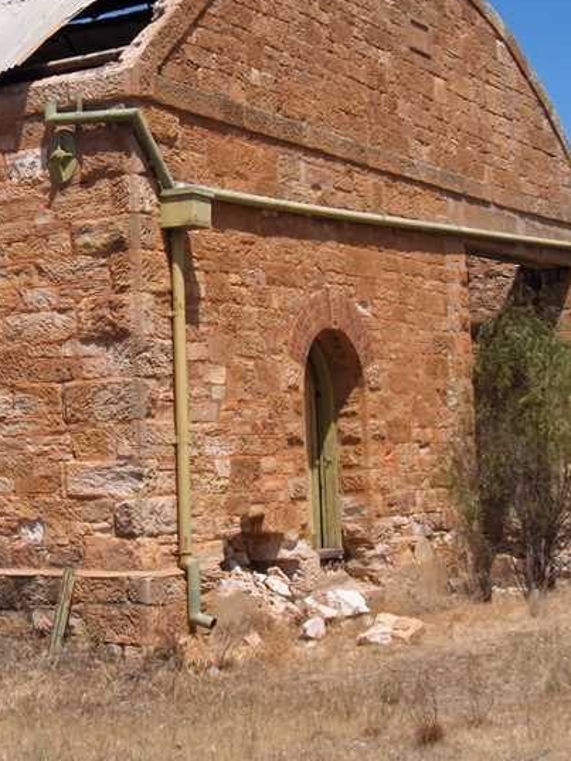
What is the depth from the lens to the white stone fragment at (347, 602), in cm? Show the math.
Edge pixels: (320, 606), (367, 598)
Physical size across the view ≈ 32.3 cm
Apparent size = √((367 - 320)² + (606 - 598)²) = 48 px
Focal length ≈ 1510 px
Distance from the camera = focal length · physical size / apparent size = 1510 · 32.3 / 48 = 1016.1 cm
